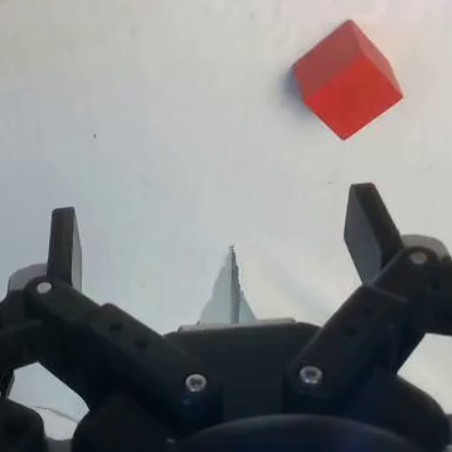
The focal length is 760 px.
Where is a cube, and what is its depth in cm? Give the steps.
Pixel: (345, 76)
Edge pixels: (317, 45), (376, 118)
Size in pixels = √((376 − 317)² + (118 − 45)²) = 94 px
Actual size ≈ 6.6 cm
Distance from the camera = focal length × actual size ÷ size in pixels = 760 × 6.6 ÷ 94 = 53.4 cm
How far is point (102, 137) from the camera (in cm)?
60.7
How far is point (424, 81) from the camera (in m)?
0.57
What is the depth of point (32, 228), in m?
0.68
